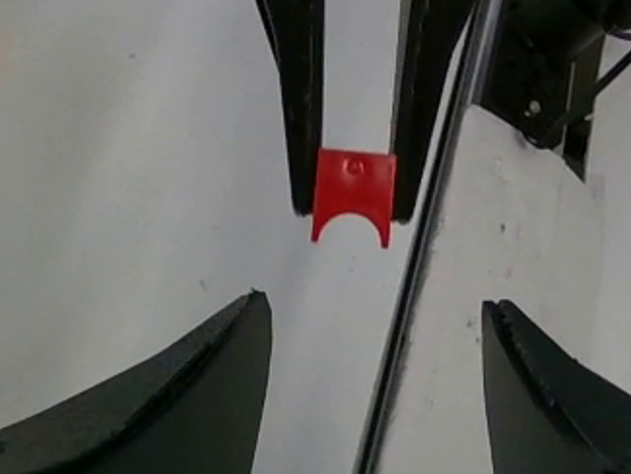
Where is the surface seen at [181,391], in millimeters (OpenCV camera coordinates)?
(-17, 19, 98)

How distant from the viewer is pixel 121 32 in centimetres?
44.0

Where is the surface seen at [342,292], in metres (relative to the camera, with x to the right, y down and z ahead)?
(0.016, 0.032, 0.439)

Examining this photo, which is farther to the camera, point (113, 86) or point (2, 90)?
point (113, 86)

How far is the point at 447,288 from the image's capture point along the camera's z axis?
1.524 ft

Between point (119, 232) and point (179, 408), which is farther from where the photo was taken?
point (119, 232)

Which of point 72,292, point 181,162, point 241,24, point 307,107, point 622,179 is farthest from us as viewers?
point 622,179

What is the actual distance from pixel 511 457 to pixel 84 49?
0.378m

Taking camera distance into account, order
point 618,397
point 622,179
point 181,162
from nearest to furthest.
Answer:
1. point 618,397
2. point 181,162
3. point 622,179

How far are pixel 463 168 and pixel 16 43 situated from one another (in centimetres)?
27.7

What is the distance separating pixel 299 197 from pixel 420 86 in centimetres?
3.6

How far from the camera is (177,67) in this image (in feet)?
1.467

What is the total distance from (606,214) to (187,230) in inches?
13.22

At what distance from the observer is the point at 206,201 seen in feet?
1.390

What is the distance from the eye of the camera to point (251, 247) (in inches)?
16.71

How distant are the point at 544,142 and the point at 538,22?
0.091 metres

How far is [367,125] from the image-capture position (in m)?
0.491

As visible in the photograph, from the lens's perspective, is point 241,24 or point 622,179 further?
point 622,179

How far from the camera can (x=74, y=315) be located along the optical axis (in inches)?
14.71

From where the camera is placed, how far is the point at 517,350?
11.1 centimetres

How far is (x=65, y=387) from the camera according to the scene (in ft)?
1.183

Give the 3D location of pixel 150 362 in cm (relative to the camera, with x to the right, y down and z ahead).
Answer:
(-2.3, 1.8, 11.0)

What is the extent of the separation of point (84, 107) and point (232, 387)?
12.80 inches
